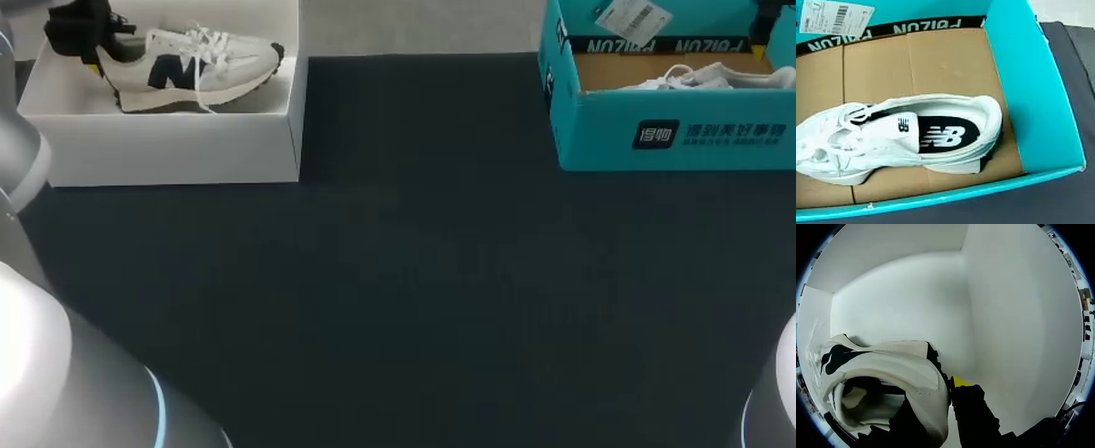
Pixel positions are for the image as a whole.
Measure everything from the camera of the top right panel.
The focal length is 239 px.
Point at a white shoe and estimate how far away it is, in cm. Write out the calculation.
Pixel: (896, 137)
Edges: (889, 99), (896, 167)
Size in pixels = sqrt((896 - 889)^2 + (167 - 99)^2) = 68 px
Actual size: about 7.7 cm
Depth = focal length * actual size / size in pixels = 239 * 7.7 / 68 = 27.1 cm
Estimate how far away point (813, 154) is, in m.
0.26
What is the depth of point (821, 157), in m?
0.26
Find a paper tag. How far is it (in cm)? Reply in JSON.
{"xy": [830, 14], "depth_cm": 27.5}
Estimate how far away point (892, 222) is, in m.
0.32
